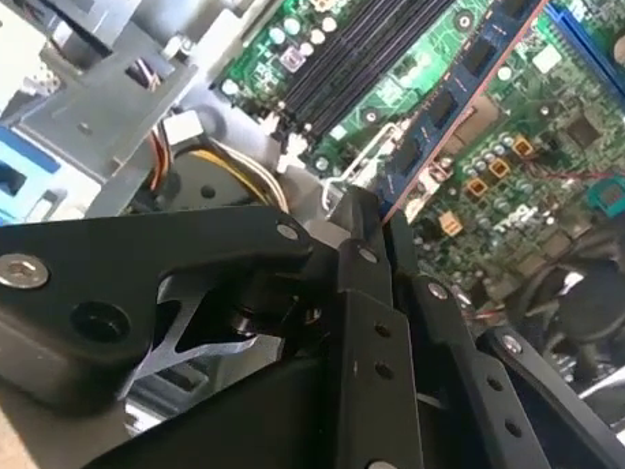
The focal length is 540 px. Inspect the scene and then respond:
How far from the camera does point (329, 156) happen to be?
33.9cm

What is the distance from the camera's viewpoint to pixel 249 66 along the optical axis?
1.024 ft

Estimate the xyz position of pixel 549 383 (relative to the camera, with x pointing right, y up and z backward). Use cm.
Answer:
(4.6, -2.9, -10.2)

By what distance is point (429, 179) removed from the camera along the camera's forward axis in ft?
1.109

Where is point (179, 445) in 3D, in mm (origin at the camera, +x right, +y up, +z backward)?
(-16, -25, -64)

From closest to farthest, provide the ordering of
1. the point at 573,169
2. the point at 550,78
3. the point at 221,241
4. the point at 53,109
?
the point at 221,241, the point at 53,109, the point at 550,78, the point at 573,169

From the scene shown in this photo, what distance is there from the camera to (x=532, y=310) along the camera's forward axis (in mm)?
309

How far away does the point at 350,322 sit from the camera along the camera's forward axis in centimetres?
8.8

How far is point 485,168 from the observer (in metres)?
0.330

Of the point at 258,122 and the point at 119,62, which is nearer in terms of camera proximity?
the point at 119,62

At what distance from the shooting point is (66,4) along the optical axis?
25.9 cm

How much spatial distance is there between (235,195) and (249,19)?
0.373 feet

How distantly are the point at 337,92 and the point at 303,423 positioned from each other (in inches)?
10.30

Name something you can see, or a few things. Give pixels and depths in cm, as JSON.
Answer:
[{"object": "ram", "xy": [478, 78], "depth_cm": 13.6}]

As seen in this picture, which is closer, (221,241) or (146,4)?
(221,241)

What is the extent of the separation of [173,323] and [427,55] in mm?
257

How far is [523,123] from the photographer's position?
323mm

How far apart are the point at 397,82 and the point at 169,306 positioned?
0.837 feet
